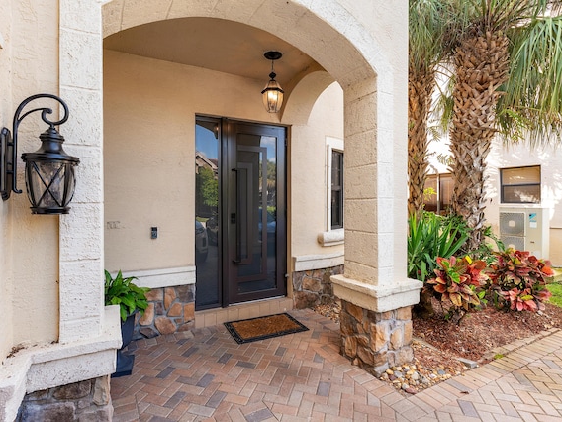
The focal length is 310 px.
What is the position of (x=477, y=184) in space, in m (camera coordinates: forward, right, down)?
(4.32, 2.78, -0.37)

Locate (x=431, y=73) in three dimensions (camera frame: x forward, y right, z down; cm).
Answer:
(469, 232, -210)

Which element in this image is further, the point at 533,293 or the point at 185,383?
the point at 533,293

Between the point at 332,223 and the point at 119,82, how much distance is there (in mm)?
3668

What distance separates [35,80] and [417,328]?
413cm

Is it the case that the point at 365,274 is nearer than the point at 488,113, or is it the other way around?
the point at 365,274

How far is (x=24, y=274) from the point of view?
1.64 m

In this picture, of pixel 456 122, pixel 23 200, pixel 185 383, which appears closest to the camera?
pixel 23 200

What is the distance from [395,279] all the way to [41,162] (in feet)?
9.15

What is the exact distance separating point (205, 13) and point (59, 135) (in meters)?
1.49

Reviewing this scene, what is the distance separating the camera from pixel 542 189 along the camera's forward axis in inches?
299

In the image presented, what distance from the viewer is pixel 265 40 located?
347cm

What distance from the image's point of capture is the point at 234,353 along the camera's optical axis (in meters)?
3.27

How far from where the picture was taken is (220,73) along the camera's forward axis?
13.7ft

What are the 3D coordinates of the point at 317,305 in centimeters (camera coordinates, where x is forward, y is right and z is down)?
(483, 57, 149)

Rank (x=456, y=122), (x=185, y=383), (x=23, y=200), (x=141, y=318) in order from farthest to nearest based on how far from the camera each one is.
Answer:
(x=456, y=122) → (x=141, y=318) → (x=185, y=383) → (x=23, y=200)

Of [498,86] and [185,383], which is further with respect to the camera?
[498,86]

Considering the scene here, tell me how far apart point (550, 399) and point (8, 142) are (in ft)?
13.3

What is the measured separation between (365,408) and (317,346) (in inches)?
42.8

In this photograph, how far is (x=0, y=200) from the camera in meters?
1.50

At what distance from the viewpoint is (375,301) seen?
2.71 metres

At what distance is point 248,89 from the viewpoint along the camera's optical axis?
4.39 meters

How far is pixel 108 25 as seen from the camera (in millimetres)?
2059
